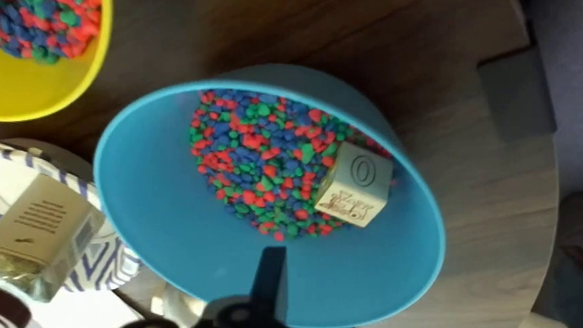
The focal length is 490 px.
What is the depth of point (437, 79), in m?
0.241
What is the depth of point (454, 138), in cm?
26.4
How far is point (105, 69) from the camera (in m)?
0.276
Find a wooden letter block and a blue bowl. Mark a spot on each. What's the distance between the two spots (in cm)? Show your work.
Wooden letter block: pixel (355, 185), depth ~ 24.8 cm
Blue bowl: pixel (155, 176), depth ~ 27.4 cm
Difference in the image plane ~ 11.0 cm
Depth difference = 27.4 - 24.8 = 2.6 cm
Distance = sqrt(difference in the image plane**2 + depth difference**2) = sqrt(11.0**2 + 2.6**2) = 11.3 cm
